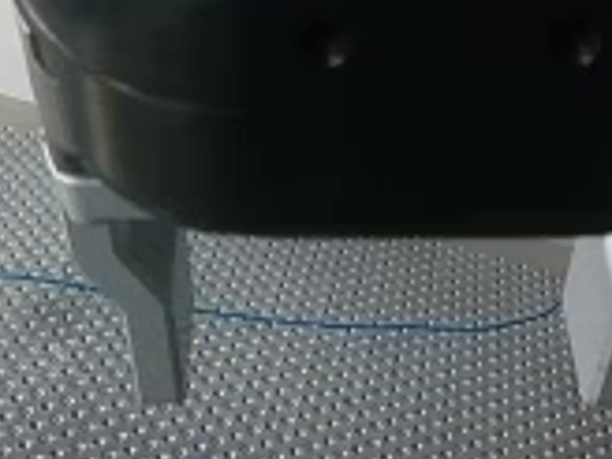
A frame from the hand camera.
the camera and the surface at (569, 401) more than 2 m apart? Answer yes or no. no
What's the distance to the surface at (39, 214) from the camera position, in m? approximately 0.912 m
the depth at the surface at (431, 315), in m? approximately 0.912 m
How far off is the surface at (229, 322) from whoever took this picture, in m? approximately 0.837 m
From the camera, how far is the surface at (173, 449), in m? approximately 0.701 m
